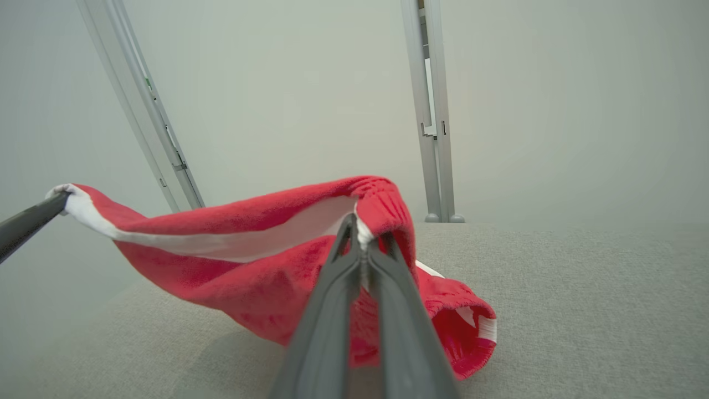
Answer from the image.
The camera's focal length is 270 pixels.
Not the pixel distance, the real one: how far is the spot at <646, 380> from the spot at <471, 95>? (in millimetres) ~589 millimetres
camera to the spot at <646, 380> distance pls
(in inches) ~7.4 inches
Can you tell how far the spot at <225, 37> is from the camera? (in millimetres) ~845 millimetres
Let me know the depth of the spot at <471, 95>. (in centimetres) ~63.5 centimetres
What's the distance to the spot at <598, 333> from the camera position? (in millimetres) ~232 millimetres
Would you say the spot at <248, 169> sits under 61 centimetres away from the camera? No
